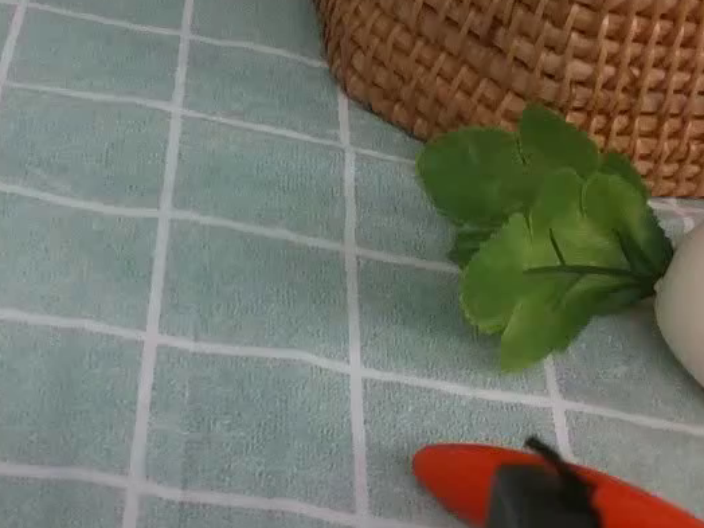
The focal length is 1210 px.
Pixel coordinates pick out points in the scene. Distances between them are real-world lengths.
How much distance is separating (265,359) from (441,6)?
0.113 m

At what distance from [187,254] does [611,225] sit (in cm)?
10.3

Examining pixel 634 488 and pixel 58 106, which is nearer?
pixel 634 488

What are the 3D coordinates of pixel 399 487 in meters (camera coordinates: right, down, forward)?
(0.010, 0.048, 0.263)

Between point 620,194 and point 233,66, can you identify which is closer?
point 620,194

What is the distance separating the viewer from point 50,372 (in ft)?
0.844

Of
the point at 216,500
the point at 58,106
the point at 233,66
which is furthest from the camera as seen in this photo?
the point at 233,66

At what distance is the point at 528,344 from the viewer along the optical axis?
29.3 centimetres

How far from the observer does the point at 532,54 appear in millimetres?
323

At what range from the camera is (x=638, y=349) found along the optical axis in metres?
0.316

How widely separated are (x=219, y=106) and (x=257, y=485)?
0.420ft

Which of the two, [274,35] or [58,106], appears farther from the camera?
[274,35]

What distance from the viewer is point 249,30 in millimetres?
373

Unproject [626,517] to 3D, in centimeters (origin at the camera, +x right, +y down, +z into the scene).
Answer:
(5.2, 4.9, 24.3)

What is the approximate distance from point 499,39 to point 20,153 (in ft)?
0.421

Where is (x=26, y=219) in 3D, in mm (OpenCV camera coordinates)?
(-79, -11, 287)

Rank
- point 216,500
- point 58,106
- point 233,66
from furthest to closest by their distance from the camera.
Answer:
point 233,66
point 58,106
point 216,500

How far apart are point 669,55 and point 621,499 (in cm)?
13.2

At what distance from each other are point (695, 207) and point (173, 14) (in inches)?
6.47

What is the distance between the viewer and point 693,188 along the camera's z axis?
367 millimetres

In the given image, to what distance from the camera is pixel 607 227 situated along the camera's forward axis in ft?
0.997

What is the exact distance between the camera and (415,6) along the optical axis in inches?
13.08

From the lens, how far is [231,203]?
313mm
